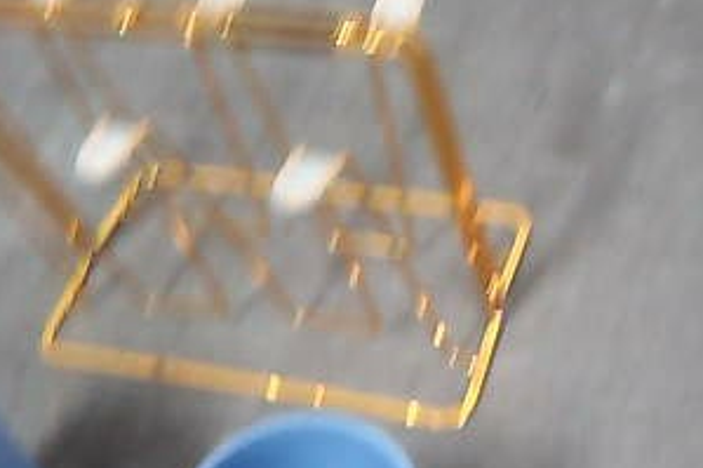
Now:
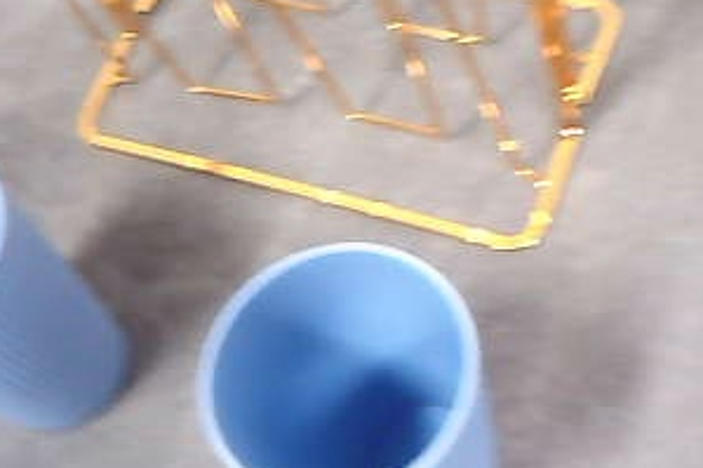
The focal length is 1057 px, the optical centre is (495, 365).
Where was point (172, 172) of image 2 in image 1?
[130, 376]
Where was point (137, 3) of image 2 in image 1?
[96, 232]
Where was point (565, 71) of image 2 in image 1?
[486, 269]
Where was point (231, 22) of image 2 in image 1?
[186, 242]
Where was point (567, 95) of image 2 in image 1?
[489, 289]
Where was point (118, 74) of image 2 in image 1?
[78, 293]
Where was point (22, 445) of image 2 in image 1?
out of view
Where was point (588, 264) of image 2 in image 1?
[518, 433]
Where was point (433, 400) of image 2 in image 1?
out of view
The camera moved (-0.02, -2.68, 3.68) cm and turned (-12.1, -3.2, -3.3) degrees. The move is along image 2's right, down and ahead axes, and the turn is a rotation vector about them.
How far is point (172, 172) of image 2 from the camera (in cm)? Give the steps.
In image 1: (130, 376)
Lens distortion: small
Corrected for the turn = (130, 376) rotated by (12.1, 3.2, 3.3) degrees = (194, 132)
Shift in y = 132 − 172 = -40 px
Pixels from centre = 132 − 365 = -233 px
Depth = (focal length × move down − pixels from centre × move ahead) / shift = (1057 × (-2.68) − (-233) × 3.68) / (-40) = (-2832.76 − (-857.44)) / (-40) = -1975.32 / (-40) = 49.4 cm
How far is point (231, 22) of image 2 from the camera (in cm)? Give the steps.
In image 1: (186, 242)
Lens distortion: small
Corrected for the turn = (186, 242) rotated by (12.1, 3.2, 3.3) degrees = (250, -7)
Shift in y = -7 − 22 = -29 px
Pixels from centre = -7 − 365 = -372 px
Depth = (focal length × move down − pixels from centre × move ahead) / shift = (1057 × (-2.68) − (-372) × 3.68) / (-29) = (-2832.76 − (-1368.96)) / (-29) = -1463.8 / (-29) = 50.5 cm
